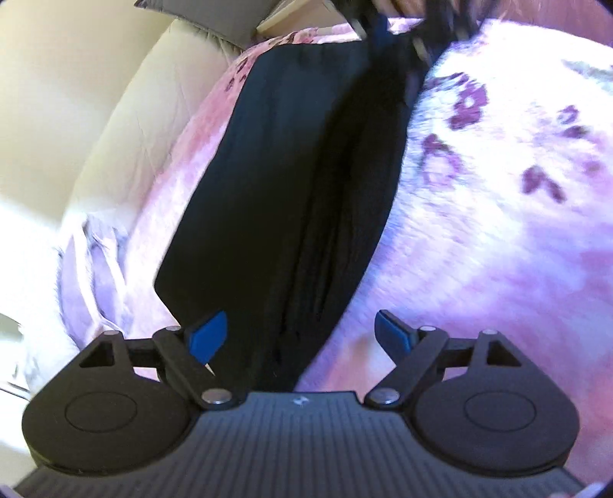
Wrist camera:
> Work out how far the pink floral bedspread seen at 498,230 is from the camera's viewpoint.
141 millimeters
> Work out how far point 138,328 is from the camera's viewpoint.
538 millimeters
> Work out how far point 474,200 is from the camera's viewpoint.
158 millimeters
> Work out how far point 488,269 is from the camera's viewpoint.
139 millimeters
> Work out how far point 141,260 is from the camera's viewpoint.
674 millimeters
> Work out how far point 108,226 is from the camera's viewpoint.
823 millimeters
